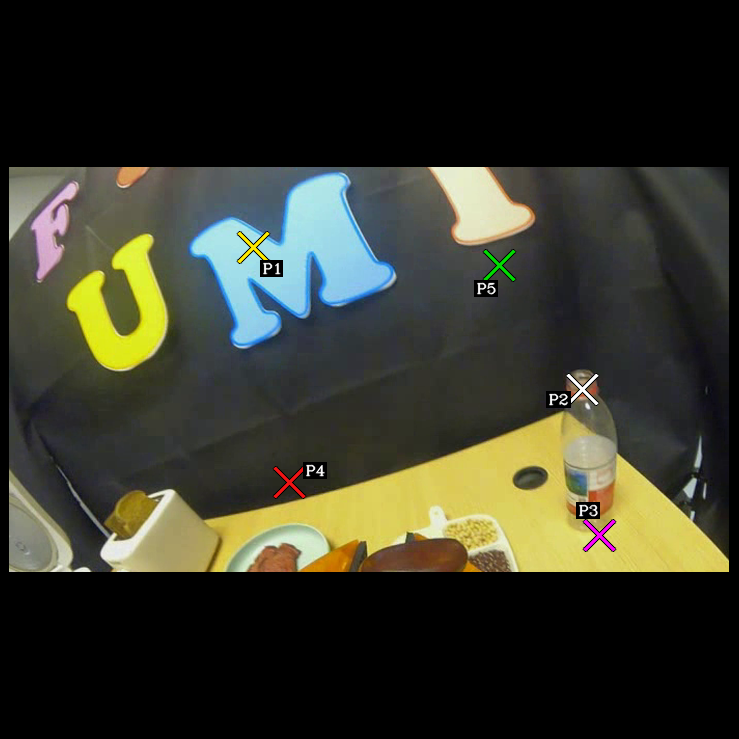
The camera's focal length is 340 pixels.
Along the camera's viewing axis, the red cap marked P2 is 27 centimetres out.
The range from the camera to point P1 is 59 centimetres.
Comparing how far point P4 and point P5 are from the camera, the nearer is point P5.
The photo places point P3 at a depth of 29 centimetres.
